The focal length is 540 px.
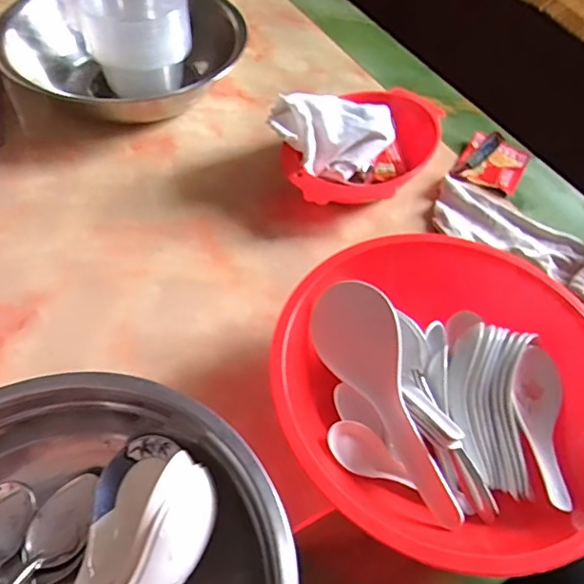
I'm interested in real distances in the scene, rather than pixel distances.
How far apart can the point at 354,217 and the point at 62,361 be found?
1.014ft

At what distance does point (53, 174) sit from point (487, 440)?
493 mm

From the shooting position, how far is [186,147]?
61.0 cm

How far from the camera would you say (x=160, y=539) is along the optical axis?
309mm

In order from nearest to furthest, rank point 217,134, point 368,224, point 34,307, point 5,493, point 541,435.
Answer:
point 5,493 → point 541,435 → point 34,307 → point 368,224 → point 217,134

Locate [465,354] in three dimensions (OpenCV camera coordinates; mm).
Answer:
(134, 48, 416)

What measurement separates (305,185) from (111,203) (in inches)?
7.85

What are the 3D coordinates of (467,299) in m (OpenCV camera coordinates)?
(0.153, 0.006, 0.471)

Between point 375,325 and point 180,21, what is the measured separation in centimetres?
42.8

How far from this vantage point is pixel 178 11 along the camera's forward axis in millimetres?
591

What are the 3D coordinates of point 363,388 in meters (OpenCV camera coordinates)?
(0.052, 0.070, 0.392)

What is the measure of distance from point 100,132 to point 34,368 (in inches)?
12.11

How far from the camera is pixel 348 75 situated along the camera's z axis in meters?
0.725

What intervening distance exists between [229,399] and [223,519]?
11.7cm

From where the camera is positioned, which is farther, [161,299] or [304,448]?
[161,299]

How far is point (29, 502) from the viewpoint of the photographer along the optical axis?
0.361 metres

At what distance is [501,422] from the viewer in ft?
1.304

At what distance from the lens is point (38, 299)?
0.477 metres

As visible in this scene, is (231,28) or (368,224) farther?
(231,28)

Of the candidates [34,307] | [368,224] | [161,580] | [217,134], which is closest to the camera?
[161,580]

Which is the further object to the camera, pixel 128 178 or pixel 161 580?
pixel 128 178

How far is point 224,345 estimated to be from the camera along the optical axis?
466 millimetres

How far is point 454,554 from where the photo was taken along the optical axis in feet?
0.991
